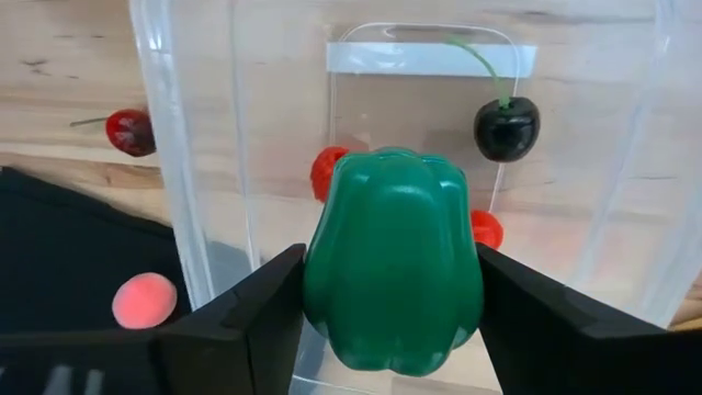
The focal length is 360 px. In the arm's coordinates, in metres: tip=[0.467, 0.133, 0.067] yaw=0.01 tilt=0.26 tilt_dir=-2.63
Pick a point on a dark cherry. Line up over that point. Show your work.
Dark cherry: pixel (506, 126)
Spot straight below the gripper: (391, 260)
Offset right in the picture ≈ 0.034 m
Offset up in the picture ≈ 0.031 m
Picture right, in the arm's axes = (cos(yaw), sin(yaw)) = (cos(0.01), sin(0.01)) = (1.000, 0.010)
Picture up, in the arm's axes = (-sin(yaw), cos(yaw)) = (-0.010, 1.000)
Move = offset right × picture right + offset up × picture up = 0.034 × (1.000, 0.010) + 0.031 × (-0.010, 1.000) = (0.034, 0.031) m
New position = tip + move = (0.467, 0.133) + (0.034, 0.031) = (0.501, 0.164) m
Length of the move = √(0.034² + 0.031²) = 0.046 m
Lined up to begin with (within 0.02 m)? 0.046 ≥ 0.02, so no
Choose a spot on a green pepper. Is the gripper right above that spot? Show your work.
Green pepper: pixel (393, 294)
Spot straight below the gripper: (391, 260)
Offset right in the picture ≈ 0.004 m
Offset up in the picture ≈ 0.012 m, ignoring height (the point only appears below the landing spot because of the viewpoint)
Picture right, in the arm's axes = (cos(yaw), sin(yaw)) = (cos(0.01), sin(0.01)) = (1.000, 0.010)
Picture up, in the arm's axes = (-sin(yaw), cos(yaw)) = (-0.010, 1.000)
Move = offset right × picture right + offset up × picture up = 0.004 × (1.000, 0.010) + 0.012 × (-0.010, 1.000) = (0.004, 0.012) m
New position = tip + move = (0.467, 0.133) + (0.004, 0.012) = (0.471, 0.145) m
Length of the move = √(0.004² + 0.012²) = 0.013 m
Lined up (within 0.02 m)? 0.013 < 0.02, so yes
